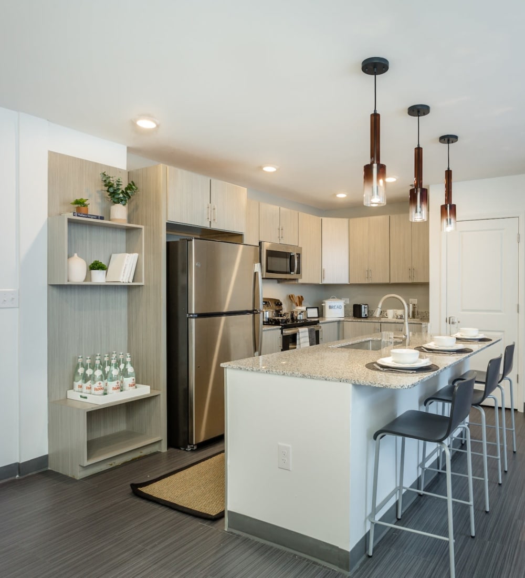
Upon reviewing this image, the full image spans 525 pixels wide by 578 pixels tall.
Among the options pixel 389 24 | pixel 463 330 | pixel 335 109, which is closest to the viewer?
pixel 389 24

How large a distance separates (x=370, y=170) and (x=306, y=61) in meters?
0.69

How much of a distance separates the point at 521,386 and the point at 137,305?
13.0ft

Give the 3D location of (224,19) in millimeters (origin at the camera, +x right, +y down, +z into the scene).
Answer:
(-168, -1208, 2037)

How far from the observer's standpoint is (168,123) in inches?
130

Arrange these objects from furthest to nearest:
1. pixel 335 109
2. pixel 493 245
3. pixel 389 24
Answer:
pixel 493 245
pixel 335 109
pixel 389 24

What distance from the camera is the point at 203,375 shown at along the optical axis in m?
3.67

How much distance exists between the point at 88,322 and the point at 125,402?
0.68 m

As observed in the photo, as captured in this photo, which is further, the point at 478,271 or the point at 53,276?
the point at 478,271

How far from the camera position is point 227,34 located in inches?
85.4

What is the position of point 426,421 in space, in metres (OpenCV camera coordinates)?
(0.83, 0.67, 2.30)

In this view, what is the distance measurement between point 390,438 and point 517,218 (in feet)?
11.2

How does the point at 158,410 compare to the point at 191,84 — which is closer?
the point at 191,84

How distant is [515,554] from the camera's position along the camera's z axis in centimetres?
215

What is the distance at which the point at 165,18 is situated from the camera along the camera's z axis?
2.03 metres

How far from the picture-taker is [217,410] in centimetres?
379

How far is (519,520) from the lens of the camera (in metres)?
2.47

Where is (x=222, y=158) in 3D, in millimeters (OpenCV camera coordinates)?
(-363, -1190, 4156)

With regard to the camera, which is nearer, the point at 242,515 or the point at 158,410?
the point at 242,515

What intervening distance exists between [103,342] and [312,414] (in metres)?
2.14

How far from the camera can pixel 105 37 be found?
2186 millimetres

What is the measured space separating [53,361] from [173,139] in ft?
6.32

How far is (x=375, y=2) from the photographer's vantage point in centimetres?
190
